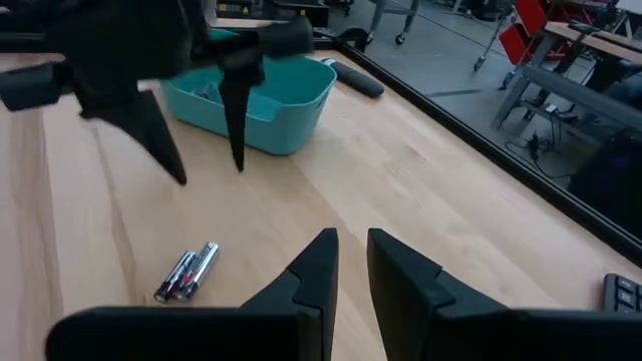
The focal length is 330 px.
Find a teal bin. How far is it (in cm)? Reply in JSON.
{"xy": [293, 91], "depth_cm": 47.0}
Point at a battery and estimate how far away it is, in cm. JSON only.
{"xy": [193, 279], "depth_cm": 24.8}
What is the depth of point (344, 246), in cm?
31.3
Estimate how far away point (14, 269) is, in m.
0.232
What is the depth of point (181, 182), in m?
0.250
